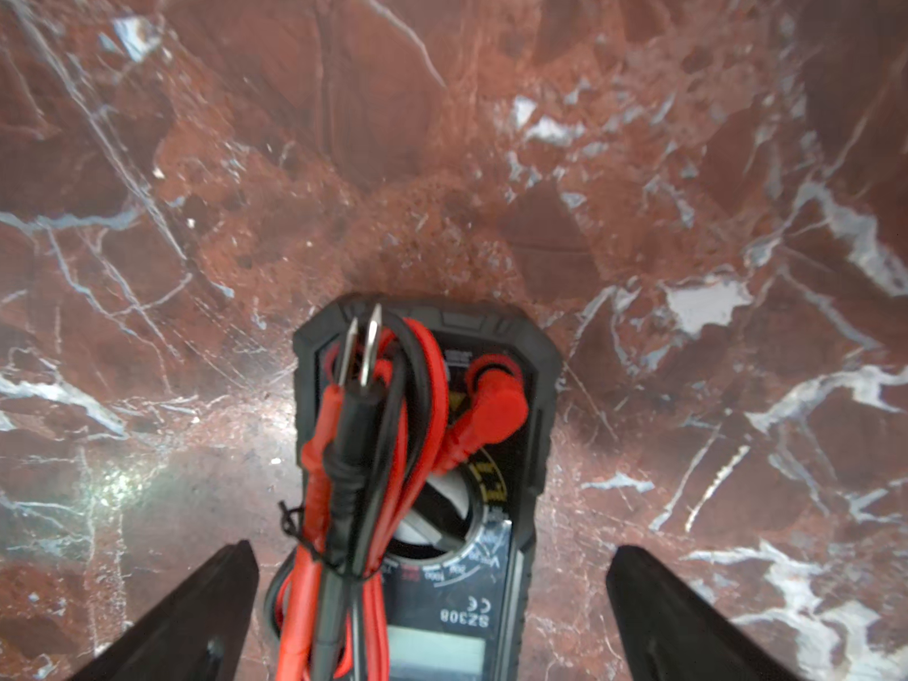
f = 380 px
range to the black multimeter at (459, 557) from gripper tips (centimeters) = 1
